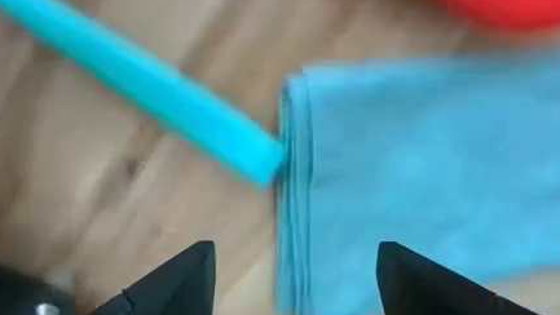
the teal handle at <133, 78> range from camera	14.6 centimeters
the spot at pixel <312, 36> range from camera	16.8 centimeters
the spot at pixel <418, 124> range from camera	18.5 centimeters
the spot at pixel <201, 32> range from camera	15.5 centimeters
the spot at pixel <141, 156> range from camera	16.2 centimeters
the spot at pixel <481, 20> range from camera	16.9 centimeters
